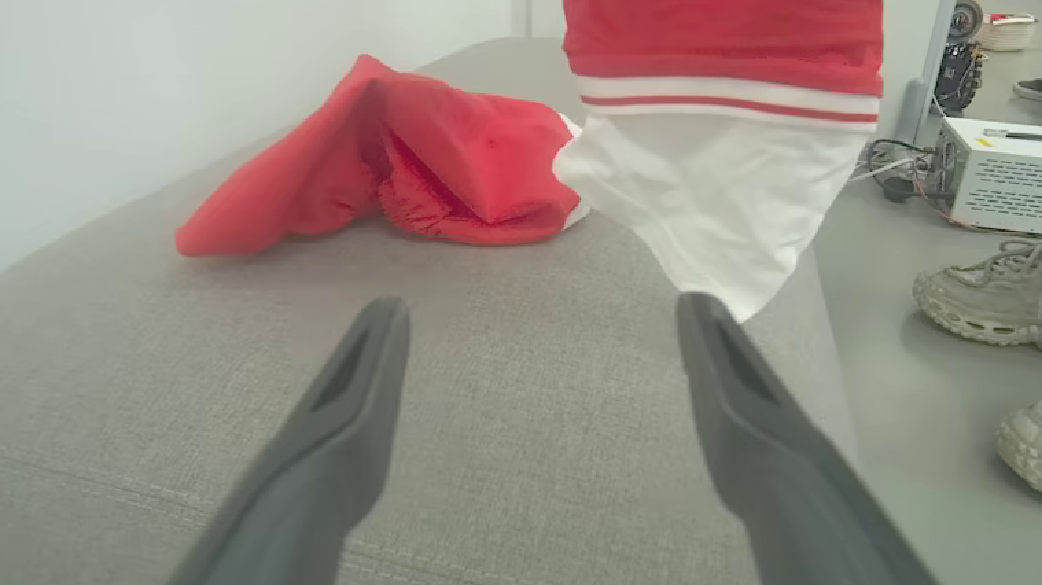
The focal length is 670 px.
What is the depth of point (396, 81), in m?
0.357
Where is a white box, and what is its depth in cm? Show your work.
Pixel: (1009, 165)
Endpoints: (1003, 230), (1016, 123)
Apparent size = sqrt((1016 - 1003)^2 + (230 - 123)^2) = 108 px
Physical size ≈ 20.4 cm
Depth = focal length * physical size / apparent size = 670 * 20.4 / 108 = 126.6 cm
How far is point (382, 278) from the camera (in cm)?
38.4
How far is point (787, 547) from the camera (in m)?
0.072
